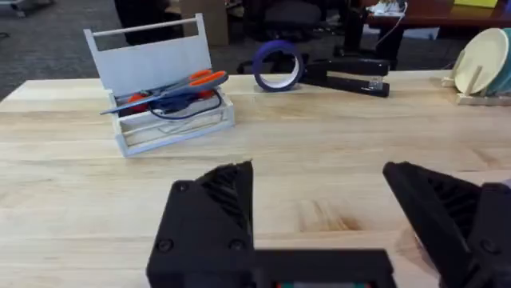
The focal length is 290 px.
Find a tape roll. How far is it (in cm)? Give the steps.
Location: (274, 46)
Endpoints: (271, 41), (284, 90)
Apparent size = sqrt((284 - 271)**2 + (90 - 41)**2) = 51 px
Actual size ~ 9.8 cm
Distance from the camera = focal length * actual size / apparent size = 290 * 9.8 / 51 = 55.7 cm
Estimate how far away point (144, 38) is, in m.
3.233
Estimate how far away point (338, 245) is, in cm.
32.5
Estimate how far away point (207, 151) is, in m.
0.450
